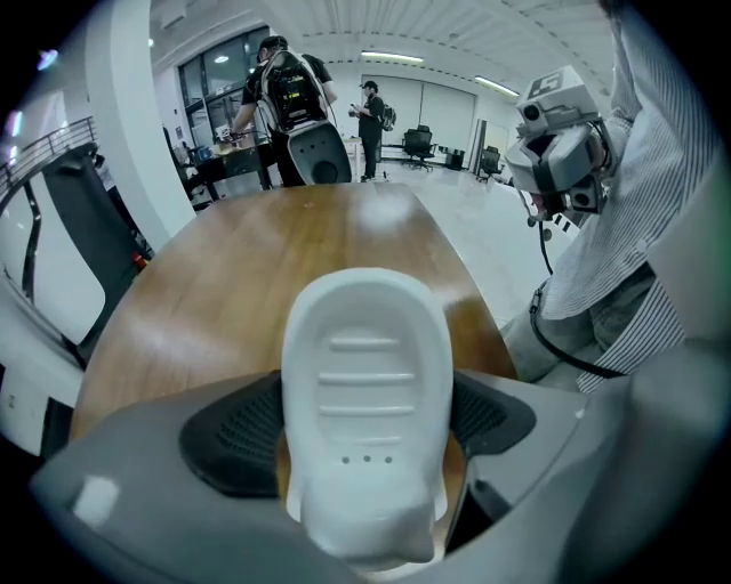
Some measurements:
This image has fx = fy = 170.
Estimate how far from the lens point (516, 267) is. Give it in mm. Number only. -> 1144
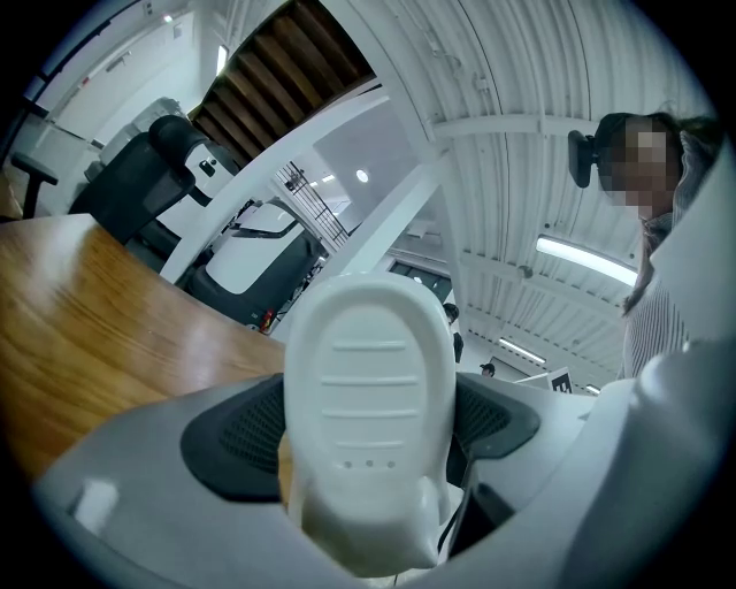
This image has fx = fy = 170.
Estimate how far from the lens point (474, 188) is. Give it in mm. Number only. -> 1596
